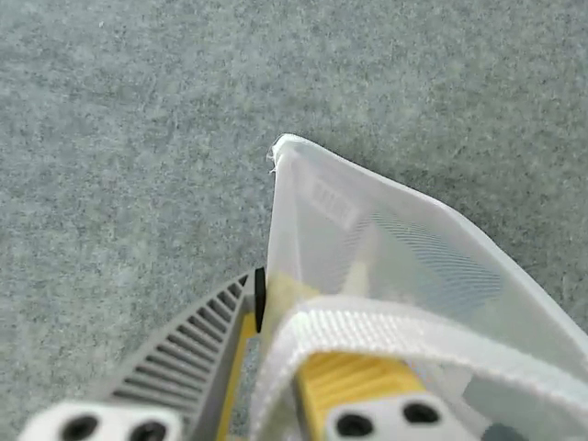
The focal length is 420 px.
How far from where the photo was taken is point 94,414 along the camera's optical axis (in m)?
0.07

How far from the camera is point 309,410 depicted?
8.1 centimetres

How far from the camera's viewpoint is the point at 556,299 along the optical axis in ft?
1.04

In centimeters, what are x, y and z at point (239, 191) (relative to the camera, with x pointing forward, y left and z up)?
(29.3, 3.2, 1.7)

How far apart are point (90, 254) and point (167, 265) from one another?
0.05 m

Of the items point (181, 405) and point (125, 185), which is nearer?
point (181, 405)

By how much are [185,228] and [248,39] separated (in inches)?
5.61

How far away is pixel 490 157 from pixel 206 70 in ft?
0.72

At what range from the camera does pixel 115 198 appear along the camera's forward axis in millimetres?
283

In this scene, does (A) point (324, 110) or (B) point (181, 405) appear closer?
(B) point (181, 405)

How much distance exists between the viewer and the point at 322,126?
11.97 inches

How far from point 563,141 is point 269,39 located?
0.788 ft

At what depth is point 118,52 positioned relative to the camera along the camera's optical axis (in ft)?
0.95

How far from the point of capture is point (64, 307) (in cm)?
27.5

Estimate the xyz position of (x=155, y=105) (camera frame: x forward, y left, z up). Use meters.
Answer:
(0.290, 0.089, 0.077)

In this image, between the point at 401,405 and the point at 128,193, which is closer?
the point at 401,405

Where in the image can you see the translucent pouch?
[386, 248]

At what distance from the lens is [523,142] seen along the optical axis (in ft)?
1.06
